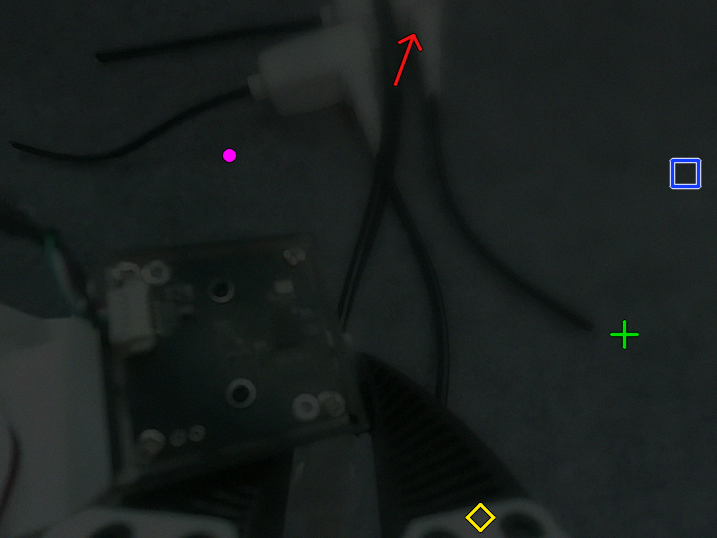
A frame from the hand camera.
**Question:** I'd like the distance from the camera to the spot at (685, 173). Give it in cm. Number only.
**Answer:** 20.8

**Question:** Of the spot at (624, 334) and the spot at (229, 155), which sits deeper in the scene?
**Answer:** spot at (229, 155)

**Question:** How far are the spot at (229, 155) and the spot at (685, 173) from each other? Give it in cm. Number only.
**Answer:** 19.7

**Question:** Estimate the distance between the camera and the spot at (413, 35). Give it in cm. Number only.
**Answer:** 22.9

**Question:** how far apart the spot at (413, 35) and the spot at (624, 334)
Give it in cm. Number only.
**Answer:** 15.5

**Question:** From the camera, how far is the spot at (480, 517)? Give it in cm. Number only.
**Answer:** 7.6

